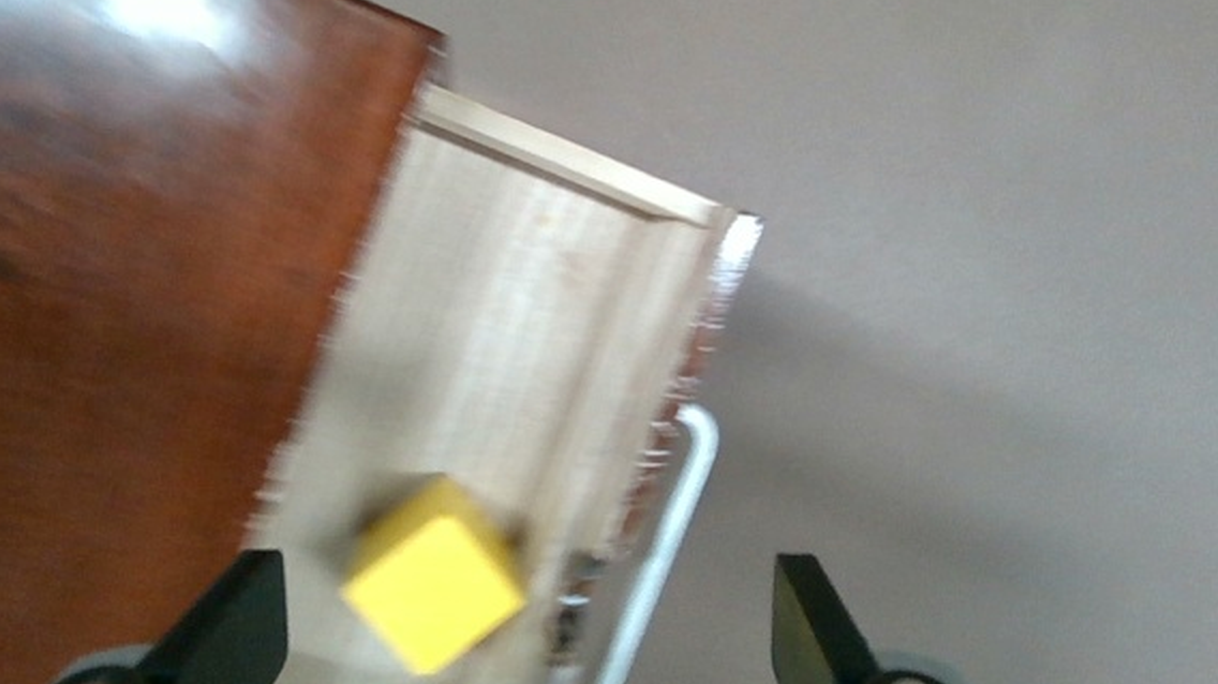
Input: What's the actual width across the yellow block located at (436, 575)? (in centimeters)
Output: Roughly 6.8 cm
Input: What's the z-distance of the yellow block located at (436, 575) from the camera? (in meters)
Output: Roughly 0.328 m
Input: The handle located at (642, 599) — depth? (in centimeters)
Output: Roughly 35.9 cm
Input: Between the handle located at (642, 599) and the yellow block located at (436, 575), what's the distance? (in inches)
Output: Roughly 3.6 in
